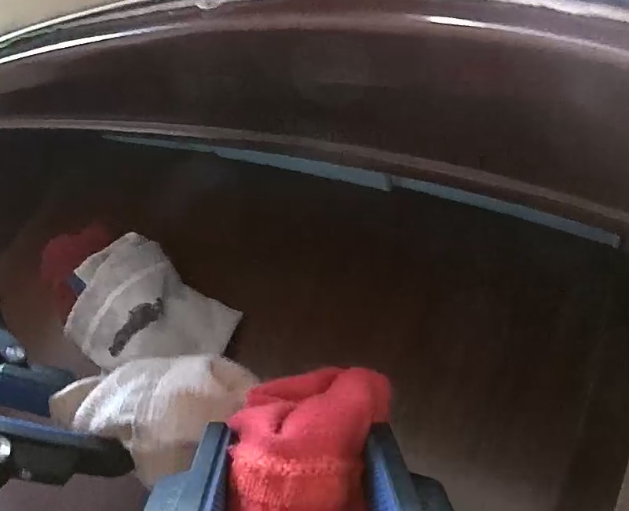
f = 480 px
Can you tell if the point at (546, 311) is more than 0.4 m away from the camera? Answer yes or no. no
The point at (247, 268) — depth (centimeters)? About 24.6 cm from the camera.
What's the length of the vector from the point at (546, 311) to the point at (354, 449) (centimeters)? That's roughly 13.0 cm.
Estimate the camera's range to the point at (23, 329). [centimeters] Roughly 26.6 cm.
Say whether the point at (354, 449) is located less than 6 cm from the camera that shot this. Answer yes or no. no
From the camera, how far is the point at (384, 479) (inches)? Somewhere near 3.4 in.
